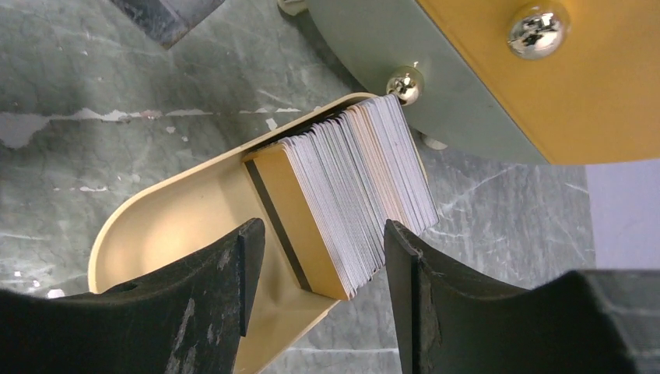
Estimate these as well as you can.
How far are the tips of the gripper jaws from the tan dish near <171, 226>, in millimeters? 88 millimeters
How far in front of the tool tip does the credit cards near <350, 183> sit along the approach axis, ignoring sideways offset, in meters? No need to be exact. 0.03 meters
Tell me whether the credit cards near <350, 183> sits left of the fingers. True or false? false
